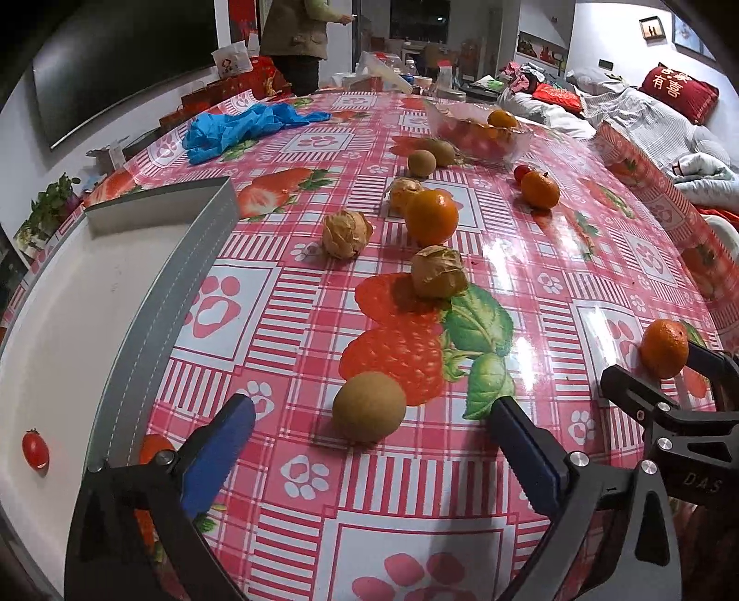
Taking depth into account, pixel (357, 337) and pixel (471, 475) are 81 mm apart.
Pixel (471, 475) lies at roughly 98 mm from the camera.
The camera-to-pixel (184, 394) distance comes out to 115 mm.
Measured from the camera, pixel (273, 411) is 113 mm away.
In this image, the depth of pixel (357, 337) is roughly 136 mm.
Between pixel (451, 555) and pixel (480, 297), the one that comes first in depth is pixel (451, 555).
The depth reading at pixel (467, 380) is 123 mm.
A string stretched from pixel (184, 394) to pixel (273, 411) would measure 50 mm.
